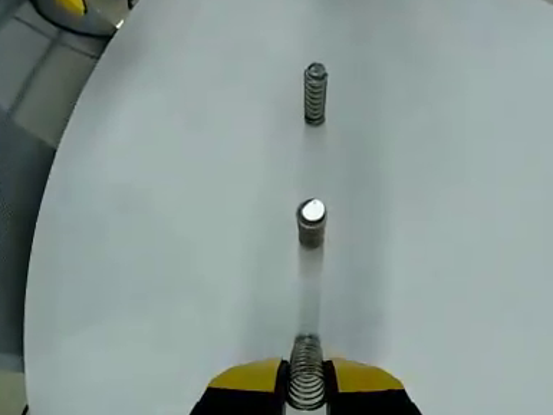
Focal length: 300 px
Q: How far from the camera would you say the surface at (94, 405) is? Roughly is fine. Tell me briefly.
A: I'd say 17 cm.
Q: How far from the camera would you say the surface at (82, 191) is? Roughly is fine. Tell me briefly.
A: I'd say 24 cm.
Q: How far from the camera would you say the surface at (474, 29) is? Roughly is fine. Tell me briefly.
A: I'd say 28 cm.
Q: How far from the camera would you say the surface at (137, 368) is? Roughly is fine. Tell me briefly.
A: I'd say 18 cm.
